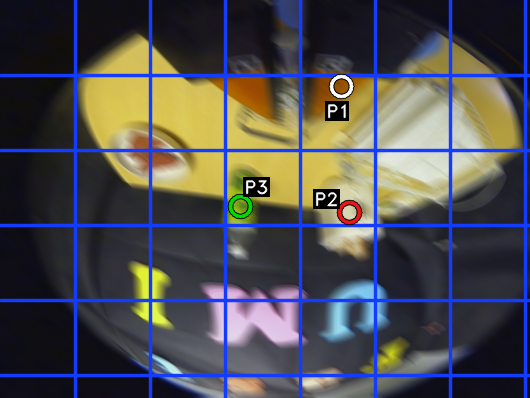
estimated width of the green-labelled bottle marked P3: 6 cm
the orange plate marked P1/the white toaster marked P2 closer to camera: The orange plate
